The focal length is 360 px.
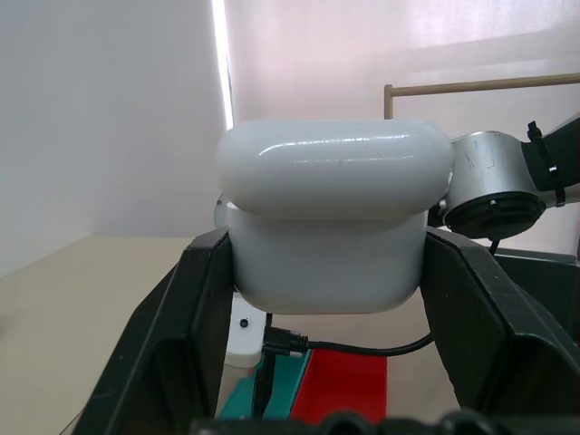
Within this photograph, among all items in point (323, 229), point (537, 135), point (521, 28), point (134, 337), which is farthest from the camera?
point (521, 28)

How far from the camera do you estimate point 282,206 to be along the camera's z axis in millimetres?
76

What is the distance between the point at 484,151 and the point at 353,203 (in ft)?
0.745

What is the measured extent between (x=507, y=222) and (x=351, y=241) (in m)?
0.219

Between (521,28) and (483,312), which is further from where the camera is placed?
(521,28)

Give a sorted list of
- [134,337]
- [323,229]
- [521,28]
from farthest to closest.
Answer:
[521,28], [323,229], [134,337]

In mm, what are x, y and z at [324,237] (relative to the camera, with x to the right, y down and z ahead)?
(8, 4, 86)

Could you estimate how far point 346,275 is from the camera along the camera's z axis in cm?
8.8

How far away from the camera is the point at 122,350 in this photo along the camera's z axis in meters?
0.061

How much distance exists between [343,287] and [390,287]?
0.012 meters

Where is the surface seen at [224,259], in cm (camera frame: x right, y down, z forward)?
(-1.6, 1.0, 8.5)

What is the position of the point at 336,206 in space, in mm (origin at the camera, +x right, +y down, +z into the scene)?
(10, -3, 75)

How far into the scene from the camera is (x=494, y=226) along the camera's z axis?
0.257m

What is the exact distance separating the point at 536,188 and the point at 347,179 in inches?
9.57

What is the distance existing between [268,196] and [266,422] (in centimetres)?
4.2

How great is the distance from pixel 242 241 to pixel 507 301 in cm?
5.7

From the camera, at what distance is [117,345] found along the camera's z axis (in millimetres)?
62

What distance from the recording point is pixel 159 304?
66mm

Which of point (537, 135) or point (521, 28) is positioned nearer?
point (537, 135)

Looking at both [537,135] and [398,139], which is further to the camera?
[537,135]

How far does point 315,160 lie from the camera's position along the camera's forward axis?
7.1 centimetres

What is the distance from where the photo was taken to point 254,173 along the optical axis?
0.235 feet

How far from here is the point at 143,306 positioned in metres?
0.066
